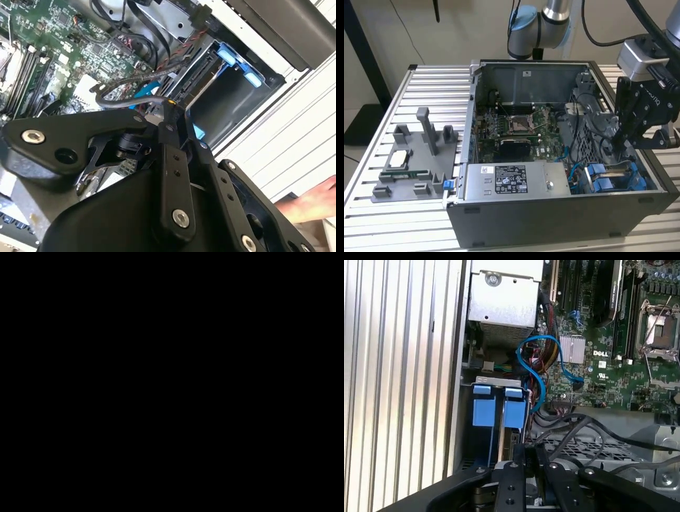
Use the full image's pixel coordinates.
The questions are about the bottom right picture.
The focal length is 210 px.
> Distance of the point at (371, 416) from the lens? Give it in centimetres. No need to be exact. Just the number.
34
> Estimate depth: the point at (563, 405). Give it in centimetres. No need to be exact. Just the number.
34
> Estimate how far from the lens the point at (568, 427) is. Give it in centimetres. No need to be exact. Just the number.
35
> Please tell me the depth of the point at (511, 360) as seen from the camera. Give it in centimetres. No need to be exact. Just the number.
31
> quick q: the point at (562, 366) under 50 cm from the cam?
yes
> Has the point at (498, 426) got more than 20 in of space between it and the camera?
no
